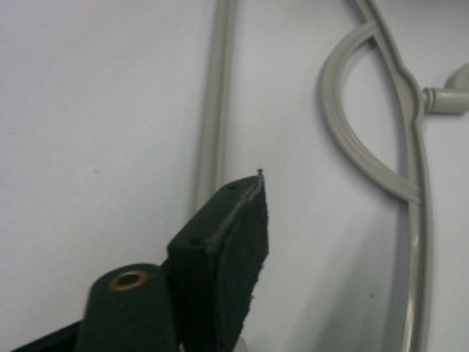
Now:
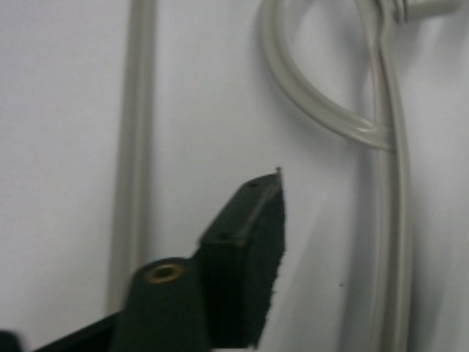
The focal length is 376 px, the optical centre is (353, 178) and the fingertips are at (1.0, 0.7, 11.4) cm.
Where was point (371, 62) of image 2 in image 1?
[406, 137]
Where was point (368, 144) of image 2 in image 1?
[403, 196]
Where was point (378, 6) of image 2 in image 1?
[414, 94]
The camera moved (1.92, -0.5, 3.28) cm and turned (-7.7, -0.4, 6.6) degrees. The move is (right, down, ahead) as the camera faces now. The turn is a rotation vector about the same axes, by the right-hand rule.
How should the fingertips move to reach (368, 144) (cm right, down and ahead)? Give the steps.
Match in image 1: (403, 196)
Lens distortion: small
With the camera's turn undone = (403, 196) rotated by (7.7, 0.4, -6.6) degrees = (405, 139)
Disparity in x = 405 - 368 = 37 px
Pixels from centre = 405 - 353 = 52 px
Depth = (focal length * move right - pixels from centre * move ahead) / disparity = (376 * 1.92 - 52 * 3.28) / 37 = (721.92 - 170.56) / 37 = 551.36 / 37 = 14.9 cm
Right of the camera = (x - centre x) * depth / focal length = (368 - 353) * 14.9 / 376 = 0.6 cm
Down from the camera = (y - centre y) * depth / focal length = (144 - 178) * 14.9 / 376 = -1.3 cm
From the fingertips = (right, down, depth) - fingertips = (0.6, -1.3, 14.9) - (1.0, 0.7, 11.4) = (-0.4, -2.0, 3.5) cm
Would closing now pinch that exact spot? no
